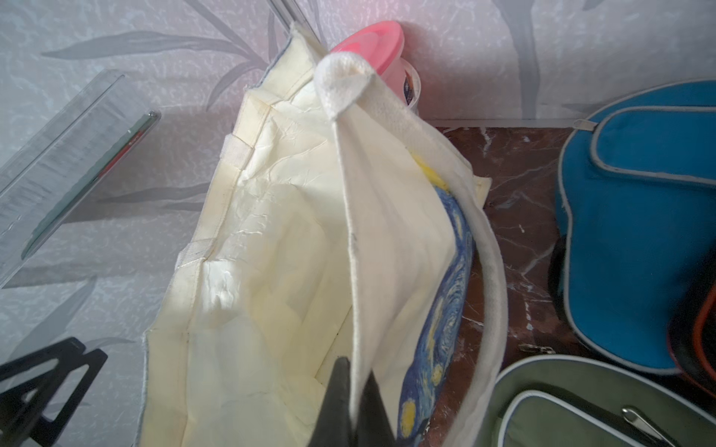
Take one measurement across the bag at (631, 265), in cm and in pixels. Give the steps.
True size ≈ 27.7 cm
Opposite edges: (624, 365), (645, 91)
Size in the image = √((645 - 624)² + (365 - 91)²) = 275 px
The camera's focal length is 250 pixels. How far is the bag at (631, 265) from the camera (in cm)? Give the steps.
Depth = focal length · true size / size in the image = 250 · 27.7 / 275 = 25.2 cm
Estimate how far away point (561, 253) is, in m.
0.260
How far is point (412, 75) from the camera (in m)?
0.416
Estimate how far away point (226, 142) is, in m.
0.294
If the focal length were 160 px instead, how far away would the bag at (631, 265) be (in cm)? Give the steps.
Depth = focal length · true size / size in the image = 160 · 27.7 / 275 = 16.1 cm
